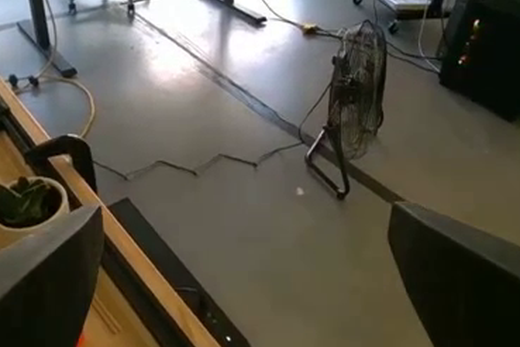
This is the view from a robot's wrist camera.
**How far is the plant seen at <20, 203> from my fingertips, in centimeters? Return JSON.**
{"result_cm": 39.1}

